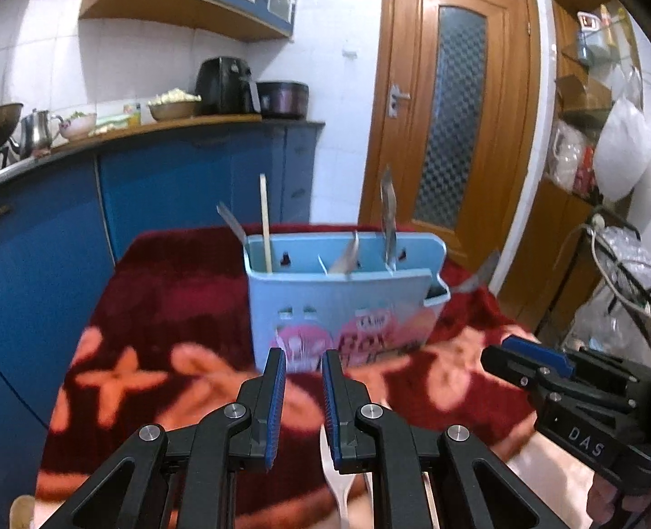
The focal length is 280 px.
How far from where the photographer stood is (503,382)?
0.24 meters

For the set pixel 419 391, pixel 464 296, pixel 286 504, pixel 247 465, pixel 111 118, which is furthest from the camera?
pixel 111 118

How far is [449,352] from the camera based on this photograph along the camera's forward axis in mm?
280

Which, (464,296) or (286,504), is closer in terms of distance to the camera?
(286,504)

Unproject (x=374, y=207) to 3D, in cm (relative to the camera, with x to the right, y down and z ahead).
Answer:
(27.7, -32.3, 156.1)

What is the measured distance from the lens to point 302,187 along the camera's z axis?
1.47 m

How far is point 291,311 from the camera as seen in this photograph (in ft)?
0.68

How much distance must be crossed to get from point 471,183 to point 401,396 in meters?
1.42

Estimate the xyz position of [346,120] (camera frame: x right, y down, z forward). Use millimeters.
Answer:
(124, -787, 1390)

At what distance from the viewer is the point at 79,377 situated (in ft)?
0.59

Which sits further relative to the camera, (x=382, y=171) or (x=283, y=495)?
(x=382, y=171)

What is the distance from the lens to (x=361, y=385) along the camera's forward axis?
9.2 centimetres

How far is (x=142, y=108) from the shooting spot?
32.14 inches

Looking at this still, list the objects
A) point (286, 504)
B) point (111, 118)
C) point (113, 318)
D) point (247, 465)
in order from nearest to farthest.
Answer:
point (247, 465) → point (286, 504) → point (113, 318) → point (111, 118)

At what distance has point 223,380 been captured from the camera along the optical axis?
8.61 inches

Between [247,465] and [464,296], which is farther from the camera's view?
[464,296]

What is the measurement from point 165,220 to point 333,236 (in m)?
0.58

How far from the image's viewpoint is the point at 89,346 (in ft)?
0.71

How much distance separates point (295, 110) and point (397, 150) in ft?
1.86

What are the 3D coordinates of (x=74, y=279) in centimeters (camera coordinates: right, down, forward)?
(-51.3, 2.0, 40.6)

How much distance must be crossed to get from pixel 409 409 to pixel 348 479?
0.09m

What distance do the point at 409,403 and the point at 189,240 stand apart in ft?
1.36

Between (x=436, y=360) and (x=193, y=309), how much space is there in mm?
278
